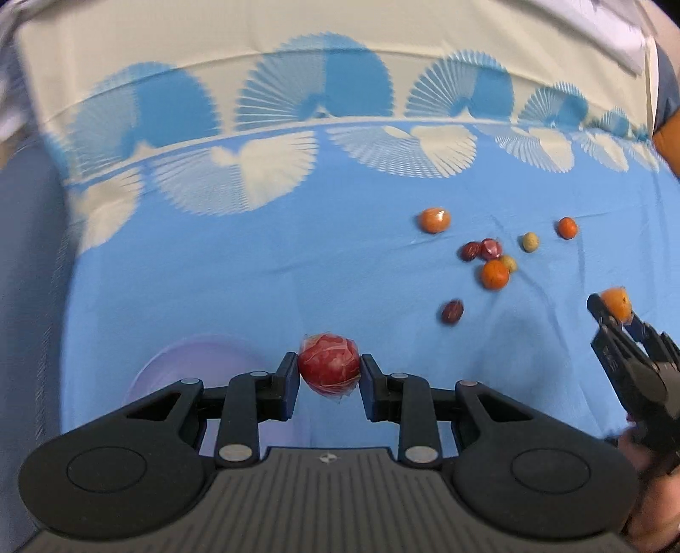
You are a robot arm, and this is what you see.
Check which of the small tangerine at 567,227 and the spot at 390,345 is farther from the camera.

the small tangerine at 567,227

Depth of the spot at 323,352 from the viewer?

13.6 cm

Say the depth of the yellow-green fruit at 530,242.

39.3 cm

So how far away from us is the pale purple bowl at 187,366 in this picture?

31.2 cm

Please report the distance between the lens and the plastic-wrapped red fruit at 328,365.

13.3 cm

Looking at this photo, what's the depth of the spot at 417,334?

34.5 cm

Which object, the spot at 118,269 or the spot at 344,361, has more distance to the camera?

the spot at 118,269

Judge whether the spot at 494,152 lies more than 100 cm away from the camera. True or false?

false

